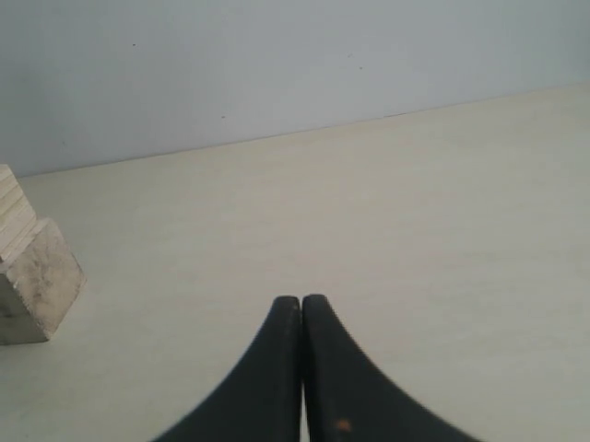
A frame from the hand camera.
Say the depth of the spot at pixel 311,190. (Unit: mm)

approx. 540 mm

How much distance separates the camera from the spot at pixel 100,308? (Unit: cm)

approx. 42.0 cm

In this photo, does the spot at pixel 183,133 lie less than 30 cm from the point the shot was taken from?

nope

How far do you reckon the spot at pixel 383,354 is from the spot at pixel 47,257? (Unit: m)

approx. 0.298 m

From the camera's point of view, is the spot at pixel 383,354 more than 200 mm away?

yep

